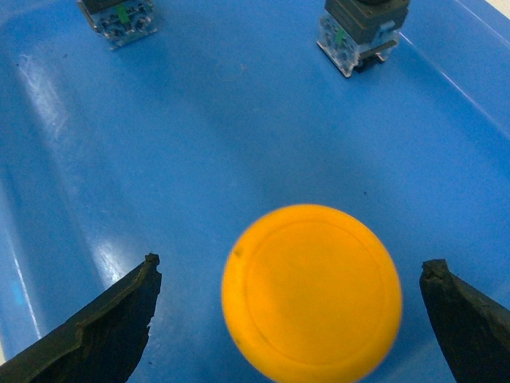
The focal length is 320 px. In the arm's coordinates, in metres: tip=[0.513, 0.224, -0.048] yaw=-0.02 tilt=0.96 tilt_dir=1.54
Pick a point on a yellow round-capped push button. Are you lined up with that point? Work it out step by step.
Yellow round-capped push button: pixel (311, 291)
Where the gripper would land if it went straight down: (286, 271)
Gap right in the picture ≈ 0.001 m
Gap up in the picture ≈ -0.012 m
Picture right, in the arm's axes = (cos(yaw), sin(yaw)) = (cos(-0.02), sin(-0.02)) = (1.000, -0.020)
Picture up, in the arm's axes = (-sin(yaw), cos(yaw)) = (0.020, 1.000)
Move = gap right · picture right + gap up · picture up = 0.001 · (1.000, -0.020) + (-0.012) · (0.020, 1.000) = (0.001, -0.012) m
Goal = tip + move = (0.513, 0.224) + (0.001, -0.012) = (0.514, 0.212) m
Distance to move = √(0.001² + (-0.012)²) = 0.012 m
Lined up (within 0.02 m)? 0.012 < 0.02, so yes
